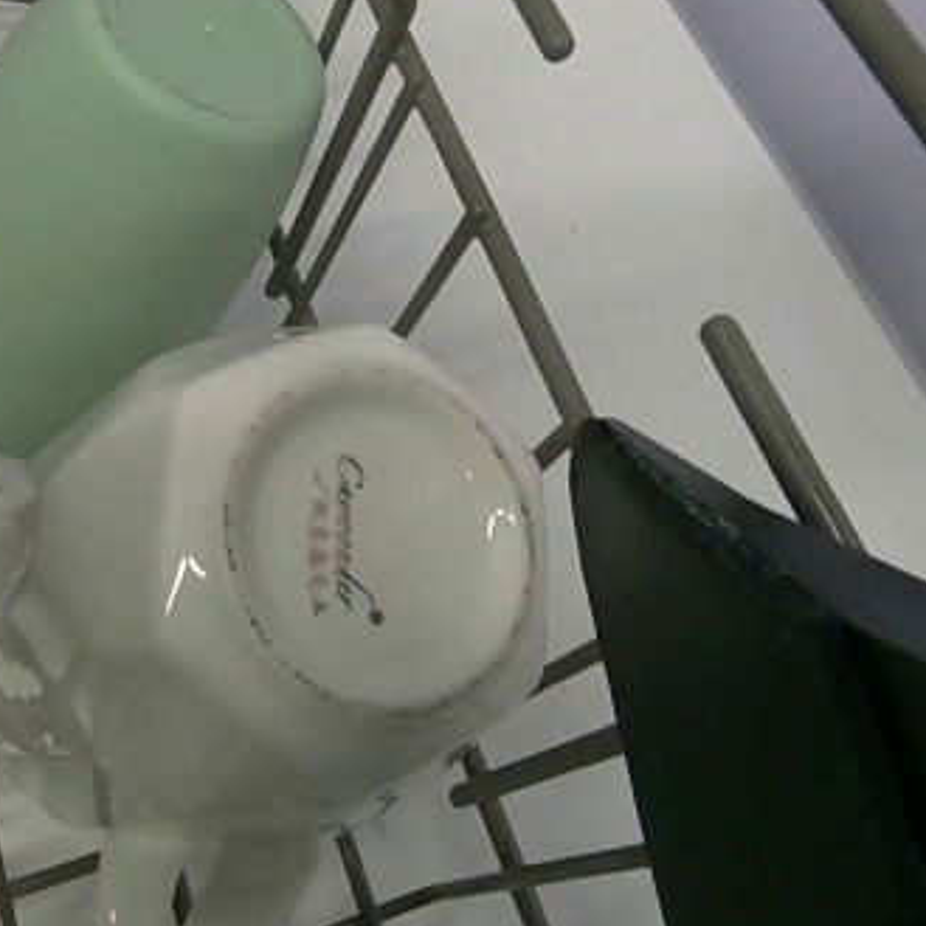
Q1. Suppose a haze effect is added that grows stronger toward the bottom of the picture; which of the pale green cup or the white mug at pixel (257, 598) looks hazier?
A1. the white mug

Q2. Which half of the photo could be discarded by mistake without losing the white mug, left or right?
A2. right

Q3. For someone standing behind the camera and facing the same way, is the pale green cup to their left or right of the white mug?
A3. left

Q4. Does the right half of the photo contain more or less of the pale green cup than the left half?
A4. less

